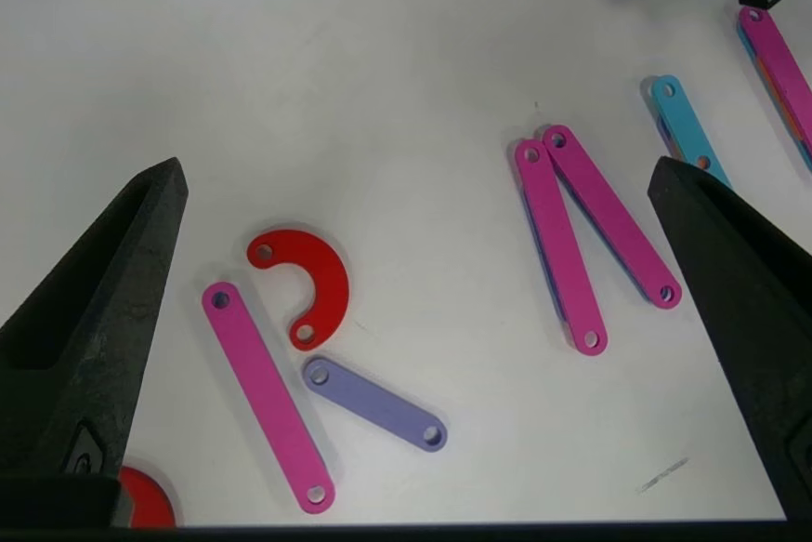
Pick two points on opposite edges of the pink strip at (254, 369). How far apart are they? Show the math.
Actual span ≈ 13.2 cm
Endpoints: (213, 285), (324, 510)
Apparent span = sqrt((324 - 213)^2 + (510 - 285)^2) = 251 px
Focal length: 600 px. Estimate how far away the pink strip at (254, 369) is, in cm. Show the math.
Distance from the camera = focal length * actual span / apparent span = 600 * 13.2 / 251 = 31.6 cm
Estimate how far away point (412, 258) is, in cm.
34.6
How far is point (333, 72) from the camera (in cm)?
35.4
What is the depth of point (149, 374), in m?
0.317
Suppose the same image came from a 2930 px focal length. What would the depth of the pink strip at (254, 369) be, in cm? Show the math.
Distance from the camera = focal length * actual span / apparent span = 2930 * 13.2 / 251 = 154.1 cm
